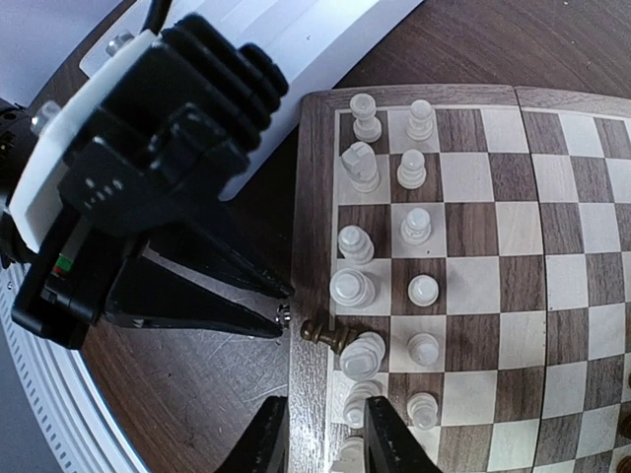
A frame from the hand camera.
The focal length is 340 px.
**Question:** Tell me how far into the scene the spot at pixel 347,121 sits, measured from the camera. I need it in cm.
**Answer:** approximately 20 cm

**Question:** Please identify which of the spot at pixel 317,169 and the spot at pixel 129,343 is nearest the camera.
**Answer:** the spot at pixel 317,169

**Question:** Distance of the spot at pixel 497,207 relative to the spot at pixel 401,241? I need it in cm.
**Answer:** approximately 6 cm

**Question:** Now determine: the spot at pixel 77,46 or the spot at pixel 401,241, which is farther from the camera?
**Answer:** the spot at pixel 77,46

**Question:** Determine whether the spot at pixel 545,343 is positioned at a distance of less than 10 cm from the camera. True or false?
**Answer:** false

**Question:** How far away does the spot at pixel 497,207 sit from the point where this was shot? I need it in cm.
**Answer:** approximately 17 cm

